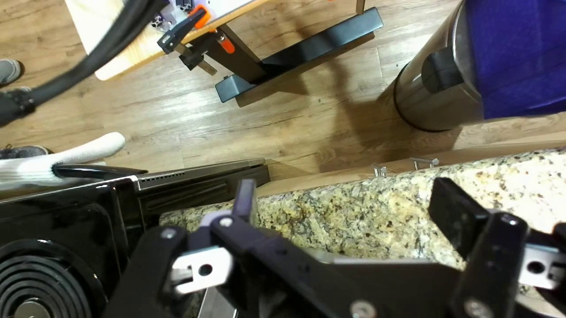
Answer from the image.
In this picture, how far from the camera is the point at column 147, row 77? 142 centimeters
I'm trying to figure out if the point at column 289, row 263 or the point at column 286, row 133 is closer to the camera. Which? the point at column 289, row 263
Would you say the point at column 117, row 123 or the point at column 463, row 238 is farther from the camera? the point at column 117, row 123
